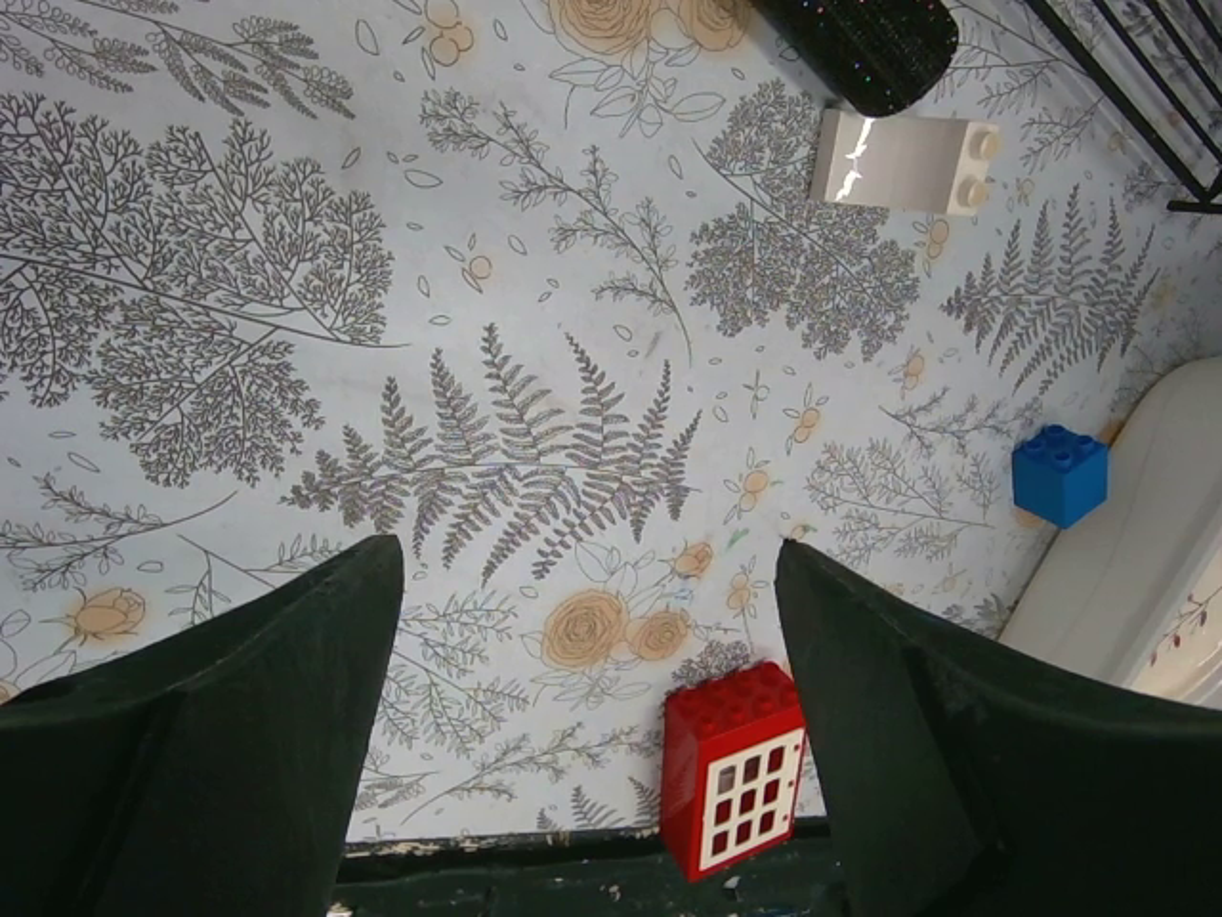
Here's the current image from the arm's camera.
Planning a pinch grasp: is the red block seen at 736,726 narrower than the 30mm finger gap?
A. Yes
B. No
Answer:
B
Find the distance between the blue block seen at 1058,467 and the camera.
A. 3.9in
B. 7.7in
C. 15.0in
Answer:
C
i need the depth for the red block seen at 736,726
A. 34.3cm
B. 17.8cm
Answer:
A
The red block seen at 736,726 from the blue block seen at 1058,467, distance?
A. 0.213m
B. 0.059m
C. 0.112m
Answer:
A
